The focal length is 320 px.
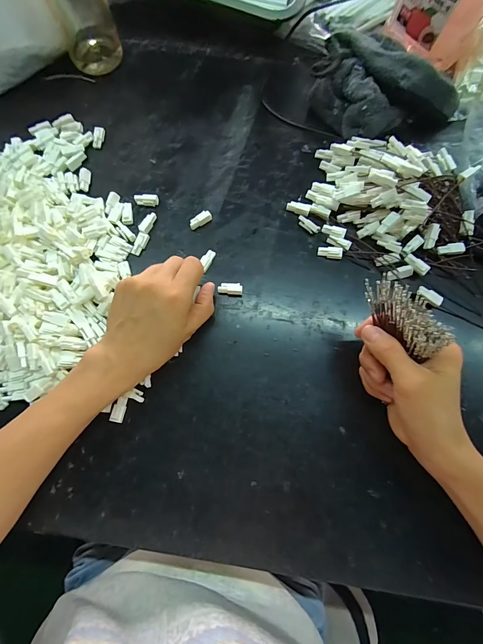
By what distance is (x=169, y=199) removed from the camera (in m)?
0.37

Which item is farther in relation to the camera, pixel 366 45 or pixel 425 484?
pixel 366 45

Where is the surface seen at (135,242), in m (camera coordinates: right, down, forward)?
(-0.114, -0.085, 0.345)

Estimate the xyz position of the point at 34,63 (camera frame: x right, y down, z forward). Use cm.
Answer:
(-26.0, -32.6, 40.6)

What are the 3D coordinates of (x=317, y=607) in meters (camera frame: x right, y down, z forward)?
(0.097, 0.367, 0.414)

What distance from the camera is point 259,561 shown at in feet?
0.89

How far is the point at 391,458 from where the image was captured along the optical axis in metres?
0.29

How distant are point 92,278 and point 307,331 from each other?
0.22 metres

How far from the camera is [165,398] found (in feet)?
1.00

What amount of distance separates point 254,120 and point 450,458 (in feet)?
1.34

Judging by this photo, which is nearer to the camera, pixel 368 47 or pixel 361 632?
pixel 368 47

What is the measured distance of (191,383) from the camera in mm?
308

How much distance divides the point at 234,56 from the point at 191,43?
6.6 centimetres

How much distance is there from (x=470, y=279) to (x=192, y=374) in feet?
0.99

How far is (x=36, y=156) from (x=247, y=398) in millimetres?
366

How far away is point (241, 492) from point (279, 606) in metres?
0.17

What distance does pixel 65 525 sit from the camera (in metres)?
0.28

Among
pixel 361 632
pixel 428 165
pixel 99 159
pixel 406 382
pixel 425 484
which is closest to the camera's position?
pixel 406 382

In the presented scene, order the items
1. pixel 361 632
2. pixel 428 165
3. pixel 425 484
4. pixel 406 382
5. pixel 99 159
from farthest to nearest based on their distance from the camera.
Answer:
pixel 361 632, pixel 99 159, pixel 428 165, pixel 425 484, pixel 406 382

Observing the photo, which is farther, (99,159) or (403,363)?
(99,159)

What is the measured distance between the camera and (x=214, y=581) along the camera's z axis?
348 millimetres

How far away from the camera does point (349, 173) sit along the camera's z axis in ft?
1.15

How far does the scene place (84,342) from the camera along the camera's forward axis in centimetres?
30.6
